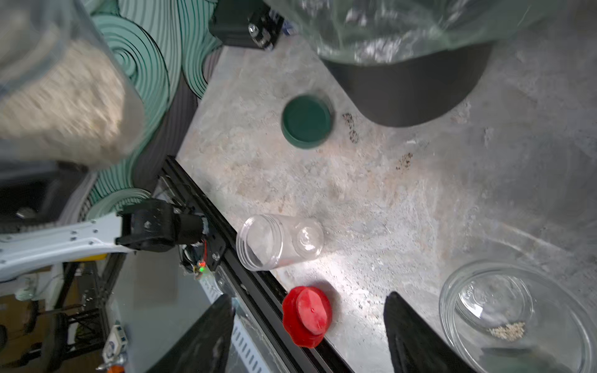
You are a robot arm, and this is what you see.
Hey, how wide's the red lid at (305, 305)? A rough figure will do. 7 cm
Can you tell how far the red lid at (305, 305) is from the camera? A rough figure will do. 31 cm
